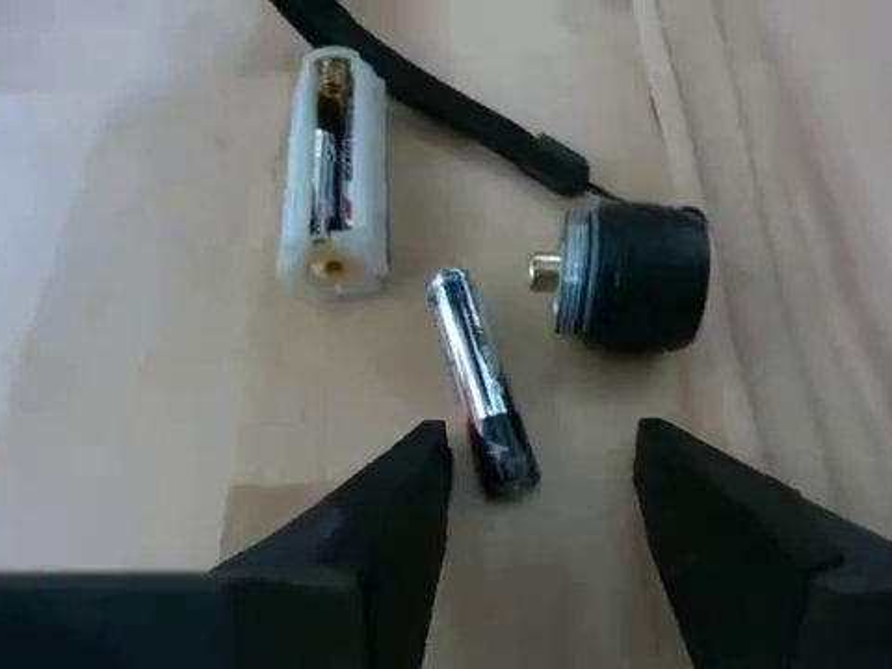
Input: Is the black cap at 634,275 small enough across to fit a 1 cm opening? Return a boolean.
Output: false
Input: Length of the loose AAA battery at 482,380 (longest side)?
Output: ~4.3 cm
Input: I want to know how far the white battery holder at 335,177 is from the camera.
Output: ~11.7 cm
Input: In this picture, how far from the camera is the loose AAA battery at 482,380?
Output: ~10.5 cm
